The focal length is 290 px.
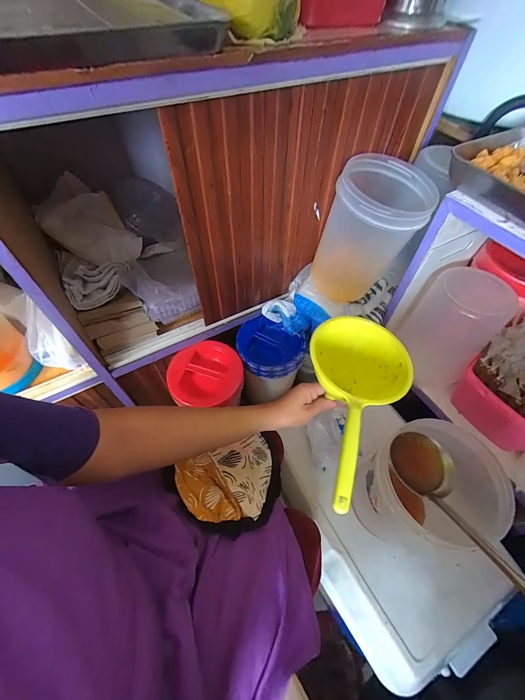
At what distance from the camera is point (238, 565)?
15.80 inches

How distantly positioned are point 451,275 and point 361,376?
0.303 meters

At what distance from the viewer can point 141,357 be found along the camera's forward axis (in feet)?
2.049

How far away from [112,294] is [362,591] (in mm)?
707

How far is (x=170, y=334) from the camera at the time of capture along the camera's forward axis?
0.653m

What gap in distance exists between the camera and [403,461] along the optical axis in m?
0.451

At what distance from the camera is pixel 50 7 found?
0.428 meters

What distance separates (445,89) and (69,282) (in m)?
0.772

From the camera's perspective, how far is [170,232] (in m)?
0.720

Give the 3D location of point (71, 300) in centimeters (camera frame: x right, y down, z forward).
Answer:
(-36.3, -9.3, 55.7)

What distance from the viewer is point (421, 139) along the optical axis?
59.2cm

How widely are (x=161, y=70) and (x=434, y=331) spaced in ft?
1.919

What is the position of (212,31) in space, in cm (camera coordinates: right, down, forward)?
(-5.2, -33.6, 31.0)

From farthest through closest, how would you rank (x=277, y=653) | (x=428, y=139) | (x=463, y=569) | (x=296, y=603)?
(x=428, y=139), (x=463, y=569), (x=296, y=603), (x=277, y=653)

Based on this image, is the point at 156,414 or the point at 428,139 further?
the point at 428,139

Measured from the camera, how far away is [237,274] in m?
0.639

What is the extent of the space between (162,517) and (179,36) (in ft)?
1.859

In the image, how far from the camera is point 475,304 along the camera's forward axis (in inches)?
20.39

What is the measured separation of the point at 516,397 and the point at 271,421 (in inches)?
16.60

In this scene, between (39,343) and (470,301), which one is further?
(39,343)

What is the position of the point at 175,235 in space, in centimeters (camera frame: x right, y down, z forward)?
(-21.7, -28.5, 73.0)

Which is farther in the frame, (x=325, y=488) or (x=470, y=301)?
(x=325, y=488)

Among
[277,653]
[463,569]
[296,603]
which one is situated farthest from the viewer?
[463,569]
